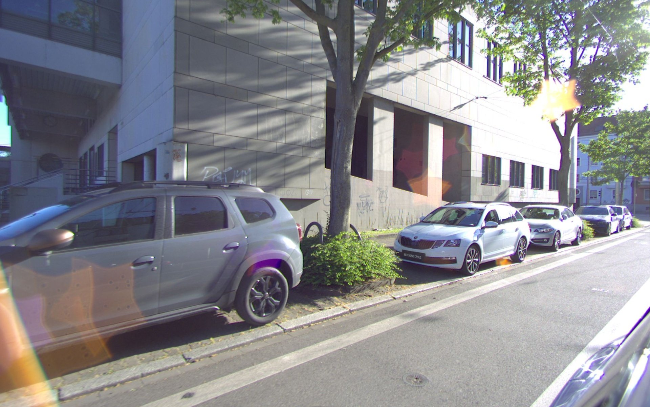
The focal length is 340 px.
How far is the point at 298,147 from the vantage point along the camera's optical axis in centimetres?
1058

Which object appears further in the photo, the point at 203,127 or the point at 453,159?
the point at 453,159

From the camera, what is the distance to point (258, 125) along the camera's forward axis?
380 inches

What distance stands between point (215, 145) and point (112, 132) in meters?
10.6

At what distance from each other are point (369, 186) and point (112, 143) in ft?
41.4

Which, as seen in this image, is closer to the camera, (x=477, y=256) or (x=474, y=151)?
(x=477, y=256)

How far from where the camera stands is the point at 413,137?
21177 millimetres

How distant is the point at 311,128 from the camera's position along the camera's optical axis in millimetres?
10886

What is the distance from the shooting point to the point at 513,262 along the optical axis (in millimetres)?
8273

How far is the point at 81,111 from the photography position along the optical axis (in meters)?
18.9

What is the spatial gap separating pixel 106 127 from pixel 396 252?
15601 mm

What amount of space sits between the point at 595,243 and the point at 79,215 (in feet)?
52.6

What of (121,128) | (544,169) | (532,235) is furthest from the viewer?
(544,169)

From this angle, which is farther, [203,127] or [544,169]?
[544,169]

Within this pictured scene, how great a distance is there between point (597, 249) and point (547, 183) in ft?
56.7

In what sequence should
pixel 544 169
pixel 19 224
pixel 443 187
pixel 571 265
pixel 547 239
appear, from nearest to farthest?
pixel 19 224 → pixel 571 265 → pixel 547 239 → pixel 443 187 → pixel 544 169

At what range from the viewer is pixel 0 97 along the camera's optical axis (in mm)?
17015

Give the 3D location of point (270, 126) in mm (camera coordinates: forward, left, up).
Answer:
(9917, 1487, 2078)

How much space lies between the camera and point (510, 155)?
69.2 feet

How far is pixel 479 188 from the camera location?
60.7 ft

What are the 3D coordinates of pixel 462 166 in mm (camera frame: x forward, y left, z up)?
(18615, -7890, 1781)

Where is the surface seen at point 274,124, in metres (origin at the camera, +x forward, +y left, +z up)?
(10.00, 1.39, 2.14)

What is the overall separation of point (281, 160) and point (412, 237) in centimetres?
471
